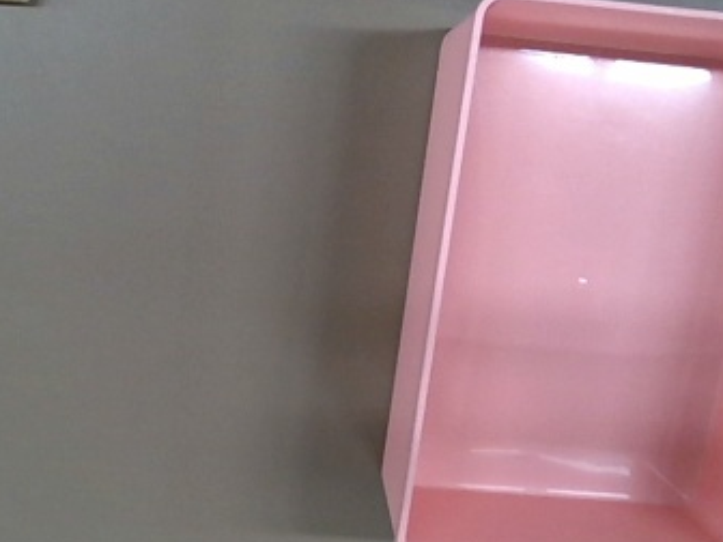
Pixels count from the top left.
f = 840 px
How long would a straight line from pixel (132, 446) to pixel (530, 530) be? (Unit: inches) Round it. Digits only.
10
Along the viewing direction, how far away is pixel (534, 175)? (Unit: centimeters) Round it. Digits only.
54
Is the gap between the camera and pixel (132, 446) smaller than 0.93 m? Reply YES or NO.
YES.
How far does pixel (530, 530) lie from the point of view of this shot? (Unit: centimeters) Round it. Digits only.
54
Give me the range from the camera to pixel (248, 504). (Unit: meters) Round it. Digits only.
0.56
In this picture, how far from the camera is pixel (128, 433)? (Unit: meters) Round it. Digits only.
0.54
